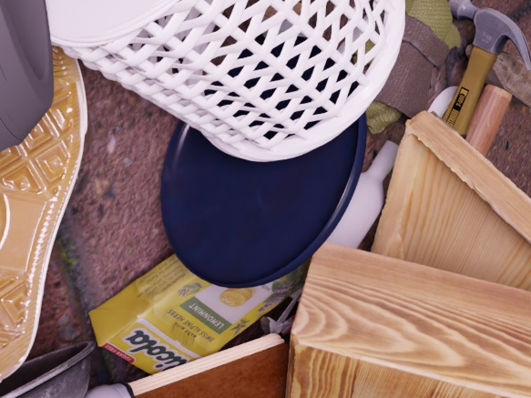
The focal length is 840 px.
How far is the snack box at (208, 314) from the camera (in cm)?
73.2
